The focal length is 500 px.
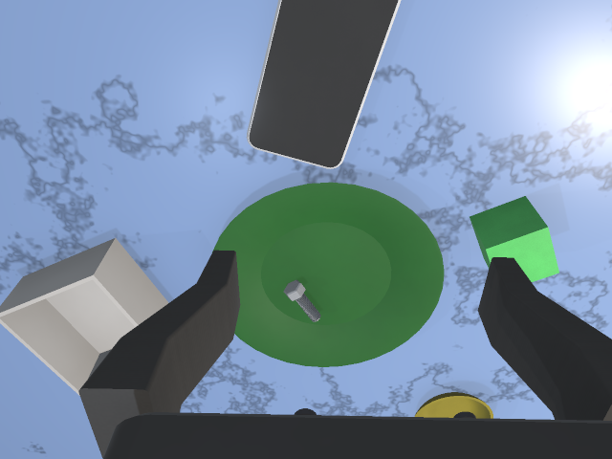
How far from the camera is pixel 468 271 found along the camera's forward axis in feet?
1.44

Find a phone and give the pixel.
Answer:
(317, 76)

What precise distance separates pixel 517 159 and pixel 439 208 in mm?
70

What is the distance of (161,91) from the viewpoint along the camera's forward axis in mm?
355

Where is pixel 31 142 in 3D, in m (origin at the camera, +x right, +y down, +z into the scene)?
(-0.202, -0.065, 0.377)

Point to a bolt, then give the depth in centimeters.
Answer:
[303, 301], 43.8 centimeters

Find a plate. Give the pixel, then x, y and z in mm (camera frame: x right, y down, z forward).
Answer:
[339,270], at (30, 35, 433)

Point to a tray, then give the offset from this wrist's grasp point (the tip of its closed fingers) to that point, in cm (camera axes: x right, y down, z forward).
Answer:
(80, 311), offset (-22.3, 5.7, 29.9)

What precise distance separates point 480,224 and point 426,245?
46 mm

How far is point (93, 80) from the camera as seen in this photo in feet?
1.15

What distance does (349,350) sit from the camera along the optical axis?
0.47m

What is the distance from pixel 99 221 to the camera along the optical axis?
414mm

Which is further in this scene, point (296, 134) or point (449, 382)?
point (449, 382)

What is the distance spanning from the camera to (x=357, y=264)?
0.43 m

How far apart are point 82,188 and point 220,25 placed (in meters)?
0.17

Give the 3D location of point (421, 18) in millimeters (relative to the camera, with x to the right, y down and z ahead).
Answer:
(76, -138, 325)

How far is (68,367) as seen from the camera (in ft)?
1.48

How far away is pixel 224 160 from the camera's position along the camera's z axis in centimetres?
38.3

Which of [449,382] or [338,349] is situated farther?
[449,382]

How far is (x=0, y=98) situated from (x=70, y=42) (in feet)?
0.23

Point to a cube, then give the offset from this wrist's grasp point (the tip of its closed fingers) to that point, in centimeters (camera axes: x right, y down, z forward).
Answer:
[516, 237], offset (13.7, -1.2, 19.8)
